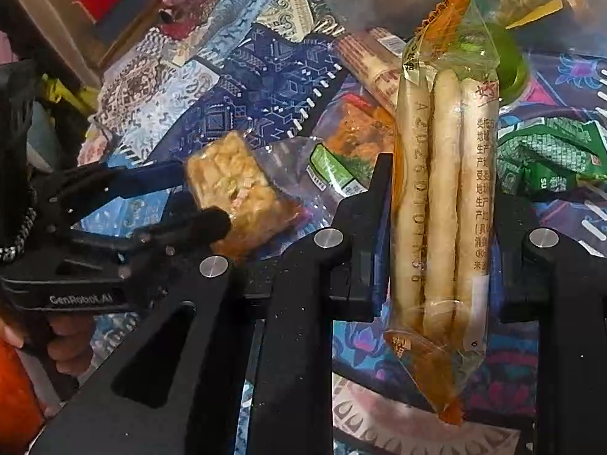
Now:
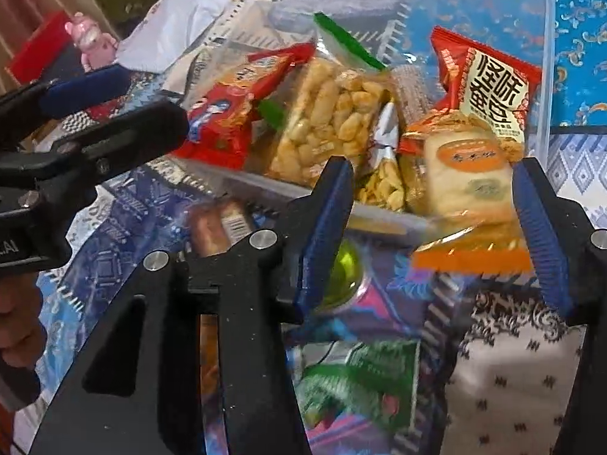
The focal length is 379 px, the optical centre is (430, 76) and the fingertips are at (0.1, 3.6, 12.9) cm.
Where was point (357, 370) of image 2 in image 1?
[555, 131]
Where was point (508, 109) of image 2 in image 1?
out of view
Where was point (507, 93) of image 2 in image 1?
out of view
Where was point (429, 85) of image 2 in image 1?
out of view
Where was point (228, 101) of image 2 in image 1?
out of view
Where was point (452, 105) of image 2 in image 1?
out of view
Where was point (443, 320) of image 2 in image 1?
out of view
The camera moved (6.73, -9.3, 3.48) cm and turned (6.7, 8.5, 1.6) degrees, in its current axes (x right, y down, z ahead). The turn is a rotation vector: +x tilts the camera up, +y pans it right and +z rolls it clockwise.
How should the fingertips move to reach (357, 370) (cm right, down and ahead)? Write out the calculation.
Same point in image 1: (555, 131)
Lens distortion: too large to triangulate
Depth by eye ~ 13.4 cm
Right of the camera ~ -3.4 cm
Down from the camera ~ 13.7 cm
From the fingertips = (right, down, depth) - fingertips = (-3.4, 13.7, 13.4) - (0.1, 3.6, 12.9) = (-3.5, 10.1, 0.5) cm
Between the fingers? no
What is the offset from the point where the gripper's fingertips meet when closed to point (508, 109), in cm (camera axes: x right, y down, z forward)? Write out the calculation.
Same point in image 1: out of view, so can't triangulate
Depth by eye ~ 24.1 cm
Right of the camera = (x - centre x) * depth / focal length = (508 - 430) * 24.1 / 379 = 5.0 cm
Down from the camera = (y - centre y) * depth / focal length = (109 - 76) * 24.1 / 379 = 2.1 cm
From the fingertips = (right, down, depth) - fingertips = (5.0, 2.1, 24.1) - (0.1, 3.6, 12.9) = (4.9, -1.5, 11.2) cm
Between the fingers? no
